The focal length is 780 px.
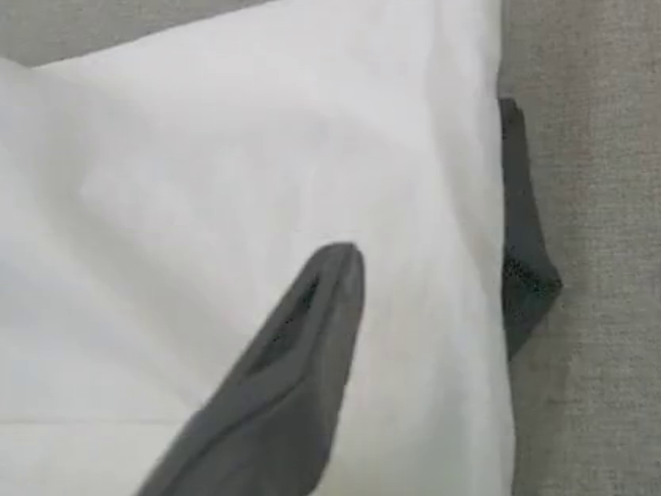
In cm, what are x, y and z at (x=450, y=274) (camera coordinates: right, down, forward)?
(2.6, 0.6, 17.2)

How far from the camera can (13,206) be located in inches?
9.27

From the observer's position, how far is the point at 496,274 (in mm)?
172

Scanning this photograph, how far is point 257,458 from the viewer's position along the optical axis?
3.22 inches

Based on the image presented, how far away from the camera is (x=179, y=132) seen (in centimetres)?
24.1

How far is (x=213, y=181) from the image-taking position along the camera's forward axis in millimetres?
222

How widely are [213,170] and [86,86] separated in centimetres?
7.6

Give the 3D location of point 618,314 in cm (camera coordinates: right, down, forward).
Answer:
(7.1, 1.8, 18.7)

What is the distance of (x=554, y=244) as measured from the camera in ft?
0.67

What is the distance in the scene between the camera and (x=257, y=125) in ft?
0.75

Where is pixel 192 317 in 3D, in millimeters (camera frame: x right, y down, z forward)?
(-32, 17, 206)

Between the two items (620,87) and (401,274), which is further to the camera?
(620,87)

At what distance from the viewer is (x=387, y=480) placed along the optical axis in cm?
16.2

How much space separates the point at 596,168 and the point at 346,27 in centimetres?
8.1

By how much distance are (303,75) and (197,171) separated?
3.9cm

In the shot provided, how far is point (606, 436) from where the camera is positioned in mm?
178

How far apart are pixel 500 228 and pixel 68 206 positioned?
0.12 meters

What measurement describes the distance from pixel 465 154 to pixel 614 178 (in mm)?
51

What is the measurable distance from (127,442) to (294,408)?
0.412 ft
